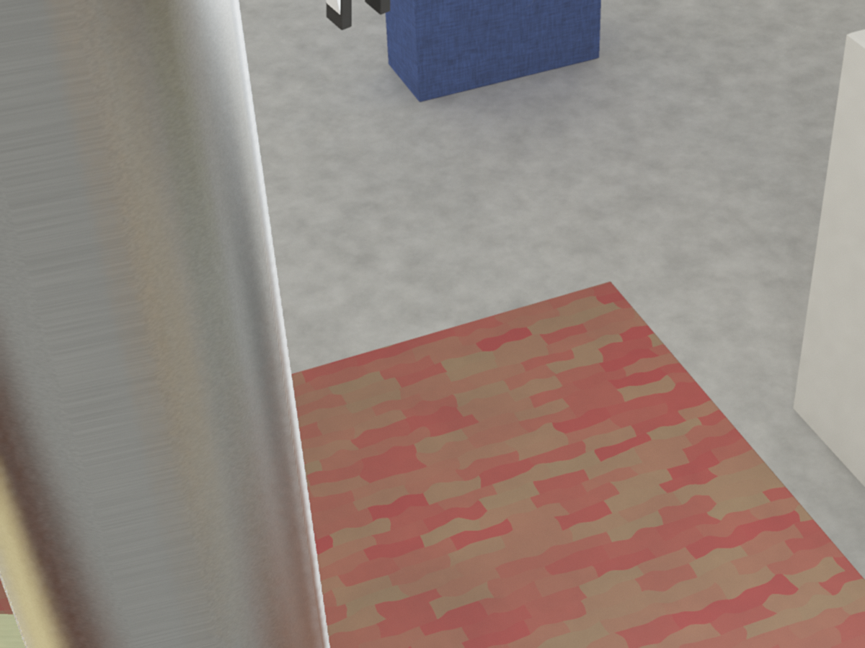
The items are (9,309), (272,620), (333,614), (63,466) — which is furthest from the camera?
(333,614)

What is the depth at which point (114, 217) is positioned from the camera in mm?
293

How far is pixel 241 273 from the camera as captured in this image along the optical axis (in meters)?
0.33

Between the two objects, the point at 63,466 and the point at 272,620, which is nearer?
the point at 63,466

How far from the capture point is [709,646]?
39.62 inches

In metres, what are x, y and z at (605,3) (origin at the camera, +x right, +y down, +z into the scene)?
(0.395, -0.732, 3.609)

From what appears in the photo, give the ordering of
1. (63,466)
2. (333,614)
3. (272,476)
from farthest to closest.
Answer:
(333,614) → (272,476) → (63,466)

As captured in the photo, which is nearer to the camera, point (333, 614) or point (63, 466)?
point (63, 466)

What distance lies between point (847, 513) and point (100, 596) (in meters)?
2.10

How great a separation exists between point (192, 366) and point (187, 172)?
4.7cm

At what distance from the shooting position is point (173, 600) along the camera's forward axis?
369 mm

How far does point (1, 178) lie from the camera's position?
0.28 metres

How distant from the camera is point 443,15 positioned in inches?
125.73

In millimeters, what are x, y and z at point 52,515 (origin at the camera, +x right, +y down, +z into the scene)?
(-83, 42, 347)

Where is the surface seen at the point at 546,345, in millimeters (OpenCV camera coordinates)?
(90, 17, 1246)

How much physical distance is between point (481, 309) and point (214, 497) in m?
2.40

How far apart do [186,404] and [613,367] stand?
911 mm

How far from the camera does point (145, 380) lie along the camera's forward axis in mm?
322

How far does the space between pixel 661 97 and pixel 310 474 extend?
2.28 meters

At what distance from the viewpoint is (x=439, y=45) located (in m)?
3.23

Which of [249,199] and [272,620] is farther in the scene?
[272,620]

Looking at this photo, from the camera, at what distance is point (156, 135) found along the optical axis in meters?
0.29

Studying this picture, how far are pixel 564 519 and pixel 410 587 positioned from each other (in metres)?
0.12
